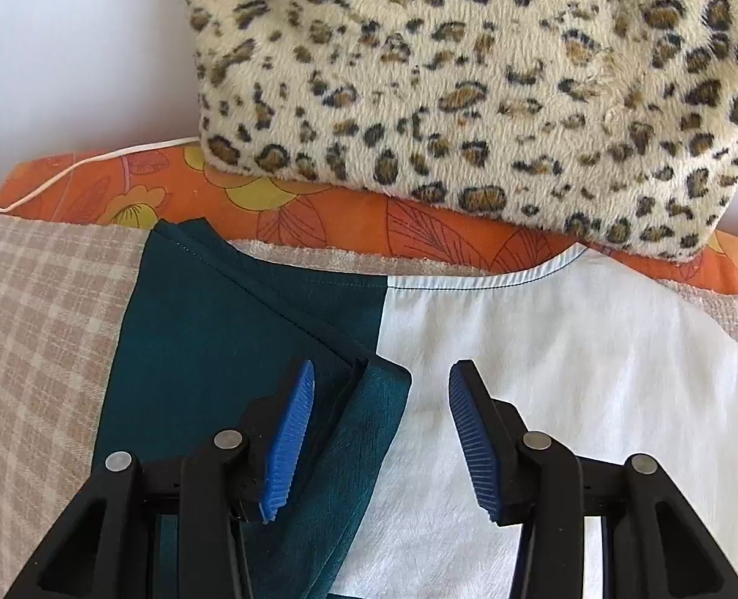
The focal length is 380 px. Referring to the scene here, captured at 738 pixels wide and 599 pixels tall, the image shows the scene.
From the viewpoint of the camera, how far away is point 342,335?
0.17 m

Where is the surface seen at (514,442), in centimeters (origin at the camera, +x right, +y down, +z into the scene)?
(3.3, 3.3, 7.7)

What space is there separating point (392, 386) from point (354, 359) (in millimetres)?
21

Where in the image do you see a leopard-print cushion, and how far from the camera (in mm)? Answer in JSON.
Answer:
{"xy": [486, 46], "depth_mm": 146}

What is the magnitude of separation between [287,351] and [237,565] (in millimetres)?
125

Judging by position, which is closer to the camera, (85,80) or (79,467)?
(79,467)

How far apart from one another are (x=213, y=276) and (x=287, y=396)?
0.11 metres

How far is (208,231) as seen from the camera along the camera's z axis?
202 mm

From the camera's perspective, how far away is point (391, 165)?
19.6 cm

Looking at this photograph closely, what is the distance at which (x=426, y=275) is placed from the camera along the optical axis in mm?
190

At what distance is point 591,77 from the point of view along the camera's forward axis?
141mm

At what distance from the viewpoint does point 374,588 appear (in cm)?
13.1

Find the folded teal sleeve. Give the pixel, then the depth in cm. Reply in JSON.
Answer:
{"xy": [363, 425], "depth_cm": 15.3}

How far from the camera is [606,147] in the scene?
16.0 centimetres

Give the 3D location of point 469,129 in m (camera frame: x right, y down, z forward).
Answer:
(0.051, -0.086, 0.175)

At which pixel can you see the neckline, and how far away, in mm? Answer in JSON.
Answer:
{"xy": [474, 282], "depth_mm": 190}

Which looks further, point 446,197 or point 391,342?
point 446,197

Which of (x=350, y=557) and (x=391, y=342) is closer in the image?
(x=350, y=557)

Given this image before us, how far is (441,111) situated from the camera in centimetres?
17.4

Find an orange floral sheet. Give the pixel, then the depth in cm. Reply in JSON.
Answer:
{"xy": [314, 211], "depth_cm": 22.0}

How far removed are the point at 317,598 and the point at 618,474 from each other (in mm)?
129
